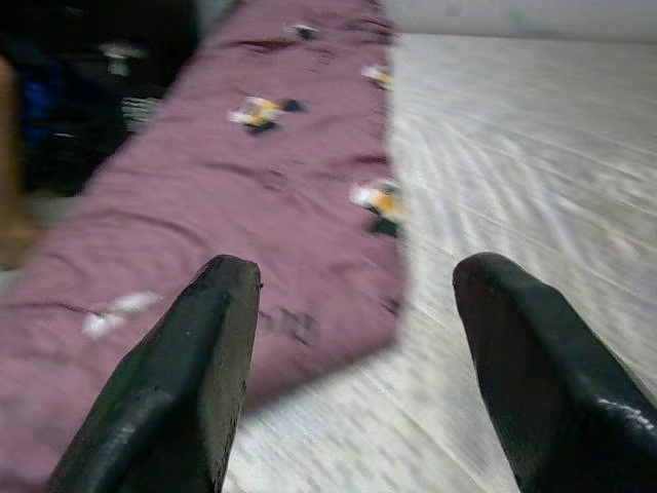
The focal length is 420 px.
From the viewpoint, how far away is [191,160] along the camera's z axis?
643 millimetres

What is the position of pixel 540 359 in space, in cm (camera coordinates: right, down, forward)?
(3.3, 1.9, 6.6)

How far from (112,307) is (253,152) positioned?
336 mm

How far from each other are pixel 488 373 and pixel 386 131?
689mm

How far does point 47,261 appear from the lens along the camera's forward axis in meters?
0.47

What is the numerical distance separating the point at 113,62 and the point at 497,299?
1.24 m

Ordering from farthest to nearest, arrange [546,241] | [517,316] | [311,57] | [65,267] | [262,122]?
1. [311,57]
2. [262,122]
3. [546,241]
4. [65,267]
5. [517,316]

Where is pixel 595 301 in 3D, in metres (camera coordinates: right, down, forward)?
(0.288, 0.065, 0.454)

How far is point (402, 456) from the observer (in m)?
0.33

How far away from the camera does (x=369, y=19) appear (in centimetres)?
112.7

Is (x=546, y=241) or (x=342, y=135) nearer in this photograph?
(x=546, y=241)

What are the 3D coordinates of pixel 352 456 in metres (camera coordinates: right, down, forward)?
(0.018, 0.167, 0.326)

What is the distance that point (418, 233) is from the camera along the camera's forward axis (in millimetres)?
540

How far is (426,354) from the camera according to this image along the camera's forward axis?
400mm

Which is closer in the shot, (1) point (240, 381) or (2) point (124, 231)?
(1) point (240, 381)

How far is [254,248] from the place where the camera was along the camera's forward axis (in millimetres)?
410

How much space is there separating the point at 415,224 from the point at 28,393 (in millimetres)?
436

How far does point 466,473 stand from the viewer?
0.32 metres

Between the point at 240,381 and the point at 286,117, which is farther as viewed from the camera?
the point at 286,117

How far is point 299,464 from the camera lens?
32.0 cm

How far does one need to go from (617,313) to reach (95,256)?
56.9 centimetres

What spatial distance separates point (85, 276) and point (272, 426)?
0.865ft

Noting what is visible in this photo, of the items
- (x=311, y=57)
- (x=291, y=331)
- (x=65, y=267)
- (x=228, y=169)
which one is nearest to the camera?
(x=291, y=331)
